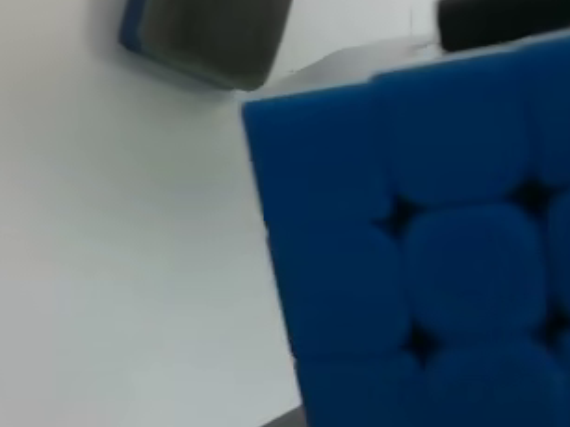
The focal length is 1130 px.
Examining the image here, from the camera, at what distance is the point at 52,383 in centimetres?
39.4

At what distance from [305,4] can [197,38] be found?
0.226 feet

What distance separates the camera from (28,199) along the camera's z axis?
0.384 m

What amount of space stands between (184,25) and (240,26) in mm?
23

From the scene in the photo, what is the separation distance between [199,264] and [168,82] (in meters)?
0.069

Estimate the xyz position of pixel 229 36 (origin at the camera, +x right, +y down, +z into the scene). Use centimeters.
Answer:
(-2.0, -6.3, 40.4)

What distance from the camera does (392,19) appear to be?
1.570ft

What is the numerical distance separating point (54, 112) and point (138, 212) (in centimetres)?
4.8

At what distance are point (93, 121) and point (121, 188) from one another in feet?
0.085

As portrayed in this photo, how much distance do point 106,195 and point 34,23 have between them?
0.064 meters

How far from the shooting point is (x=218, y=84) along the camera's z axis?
16.34 inches

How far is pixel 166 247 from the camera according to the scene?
1.373 ft

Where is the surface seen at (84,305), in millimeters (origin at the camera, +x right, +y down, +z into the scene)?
(-71, 32, 399)

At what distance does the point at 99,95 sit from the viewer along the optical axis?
398 mm

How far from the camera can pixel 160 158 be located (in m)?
0.414

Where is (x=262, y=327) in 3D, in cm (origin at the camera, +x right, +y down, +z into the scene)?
(-0.9, 4.5, 44.8)

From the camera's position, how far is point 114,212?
15.91 inches

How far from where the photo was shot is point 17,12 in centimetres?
37.8
